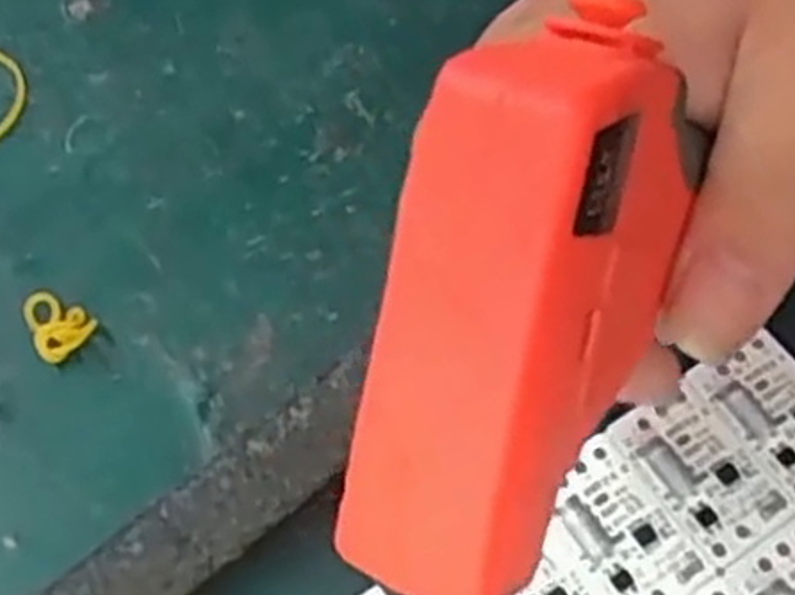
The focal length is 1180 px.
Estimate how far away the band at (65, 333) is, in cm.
31.2
